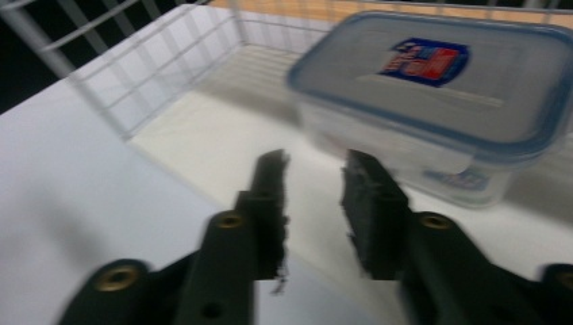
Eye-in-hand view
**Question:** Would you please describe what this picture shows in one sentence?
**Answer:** A black two-fingered gripper is held open in front of a see-through food container with a blue-edged lid, which sits within white wire sides on a pale surface.

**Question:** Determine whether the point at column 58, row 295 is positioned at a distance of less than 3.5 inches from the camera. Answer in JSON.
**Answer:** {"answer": false}

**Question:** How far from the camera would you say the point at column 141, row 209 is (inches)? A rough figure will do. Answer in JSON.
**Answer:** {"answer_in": 8}

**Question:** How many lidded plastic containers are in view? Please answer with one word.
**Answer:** One

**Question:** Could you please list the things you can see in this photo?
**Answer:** A clear plastic container with a blue-rimmed lid, a white wire rack or basket, a pale surface and two black gripper fingers.

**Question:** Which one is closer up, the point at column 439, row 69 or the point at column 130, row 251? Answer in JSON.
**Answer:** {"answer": "point at column 439, row 69"}

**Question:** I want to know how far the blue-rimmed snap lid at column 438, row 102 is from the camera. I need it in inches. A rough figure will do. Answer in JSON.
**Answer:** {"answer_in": 5}

